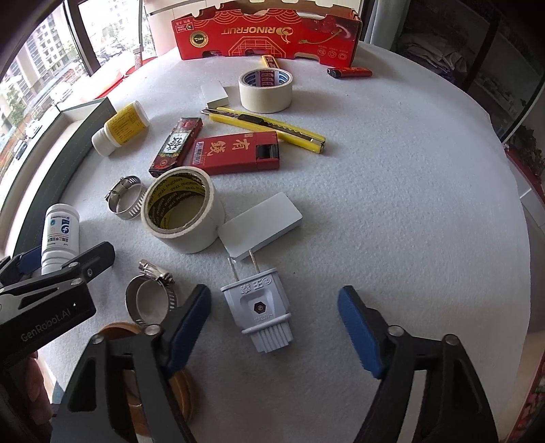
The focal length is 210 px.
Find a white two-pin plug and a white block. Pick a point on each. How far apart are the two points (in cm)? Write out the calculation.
White two-pin plug: at (259, 307), depth ≈ 10.4 cm
White block: at (261, 228), depth ≈ 12.7 cm
Gap across the image ≈ 4.1 cm
Depth gap = 12.7 − 10.4 = 2.3 cm
Total distance = √(gap across the image² + depth gap²) = √(4.1² + 2.3²) = 4.7 cm
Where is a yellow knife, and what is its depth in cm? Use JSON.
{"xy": [269, 128], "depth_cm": 16.0}
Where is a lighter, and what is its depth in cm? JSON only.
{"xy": [349, 72], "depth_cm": 21.0}
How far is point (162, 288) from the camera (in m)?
0.118
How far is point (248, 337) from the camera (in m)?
0.110
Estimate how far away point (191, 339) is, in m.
0.081
